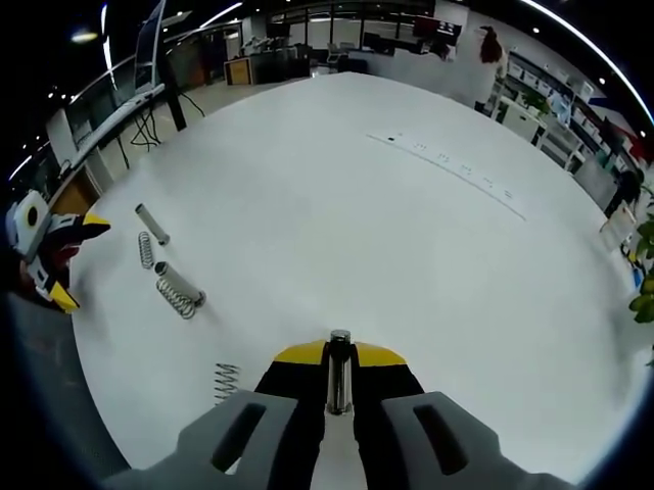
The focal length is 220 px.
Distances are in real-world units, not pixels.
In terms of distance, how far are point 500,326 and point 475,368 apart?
0.050 metres

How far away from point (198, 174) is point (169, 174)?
3.21 inches

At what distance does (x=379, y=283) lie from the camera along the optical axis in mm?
176

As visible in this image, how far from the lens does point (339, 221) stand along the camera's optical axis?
0.213 metres

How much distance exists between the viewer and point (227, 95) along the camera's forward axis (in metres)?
2.996

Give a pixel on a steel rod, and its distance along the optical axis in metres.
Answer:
(337, 380), 0.115 metres

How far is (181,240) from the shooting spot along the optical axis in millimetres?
195

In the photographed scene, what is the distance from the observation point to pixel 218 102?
273.4 centimetres

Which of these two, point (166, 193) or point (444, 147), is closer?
point (166, 193)

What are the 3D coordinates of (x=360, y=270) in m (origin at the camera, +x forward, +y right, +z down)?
(0.183, 0.021, 0.018)

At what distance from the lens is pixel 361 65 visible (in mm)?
3004

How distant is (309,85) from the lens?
55.6 centimetres

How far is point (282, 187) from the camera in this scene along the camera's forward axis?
24.1 centimetres

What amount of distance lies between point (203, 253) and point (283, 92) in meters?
0.566

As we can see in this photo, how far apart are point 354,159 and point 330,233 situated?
0.134 m

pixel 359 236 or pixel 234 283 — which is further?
pixel 359 236

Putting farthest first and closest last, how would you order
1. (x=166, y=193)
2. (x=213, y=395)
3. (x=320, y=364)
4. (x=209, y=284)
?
(x=166, y=193)
(x=209, y=284)
(x=213, y=395)
(x=320, y=364)

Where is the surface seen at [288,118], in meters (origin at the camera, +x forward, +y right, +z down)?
(0.368, -0.094, -0.260)
